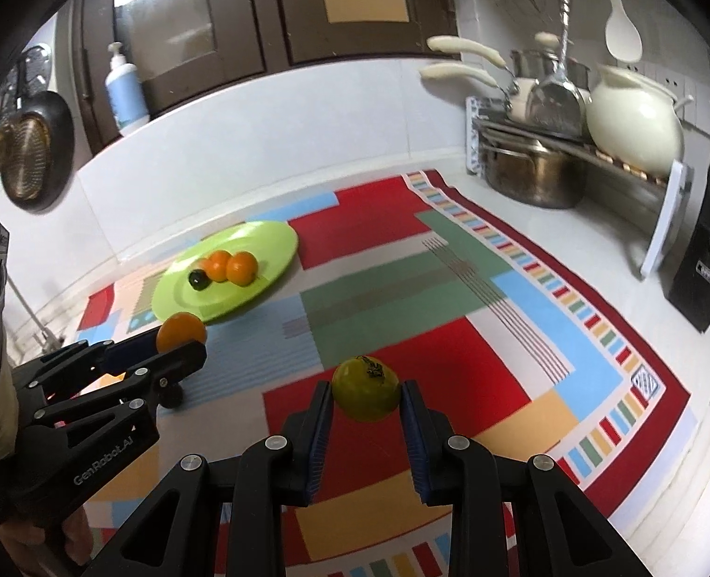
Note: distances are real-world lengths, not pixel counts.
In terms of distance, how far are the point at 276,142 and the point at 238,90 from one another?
4.45 inches

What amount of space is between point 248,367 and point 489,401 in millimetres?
203

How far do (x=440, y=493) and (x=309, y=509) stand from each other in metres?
0.13

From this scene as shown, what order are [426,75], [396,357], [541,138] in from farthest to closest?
1. [426,75]
2. [541,138]
3. [396,357]

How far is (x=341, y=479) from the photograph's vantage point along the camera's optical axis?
6.11 inches

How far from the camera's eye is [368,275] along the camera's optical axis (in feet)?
1.03

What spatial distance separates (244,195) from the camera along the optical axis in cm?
44.8

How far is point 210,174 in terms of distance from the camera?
0.41 meters

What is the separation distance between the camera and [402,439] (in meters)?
0.17

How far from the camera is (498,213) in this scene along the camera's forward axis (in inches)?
15.41

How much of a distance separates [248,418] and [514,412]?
20.2 cm

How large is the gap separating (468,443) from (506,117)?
0.54m

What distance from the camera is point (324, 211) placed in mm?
449

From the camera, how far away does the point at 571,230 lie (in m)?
0.34

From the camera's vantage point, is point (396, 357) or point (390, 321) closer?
point (396, 357)

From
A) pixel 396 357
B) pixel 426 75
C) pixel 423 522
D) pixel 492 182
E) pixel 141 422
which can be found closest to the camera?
pixel 141 422

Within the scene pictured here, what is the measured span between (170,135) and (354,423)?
0.47 m

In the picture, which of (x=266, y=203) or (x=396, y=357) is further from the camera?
(x=266, y=203)

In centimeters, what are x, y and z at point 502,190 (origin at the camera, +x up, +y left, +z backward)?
(17.7, -25.5, -43.9)

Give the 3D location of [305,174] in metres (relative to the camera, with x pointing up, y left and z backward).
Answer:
(0.197, 0.085, -0.464)

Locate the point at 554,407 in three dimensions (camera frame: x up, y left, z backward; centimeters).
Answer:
(-8.5, -14.7, -16.1)

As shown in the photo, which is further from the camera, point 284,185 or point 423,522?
point 284,185

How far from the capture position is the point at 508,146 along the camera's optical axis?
1.219ft
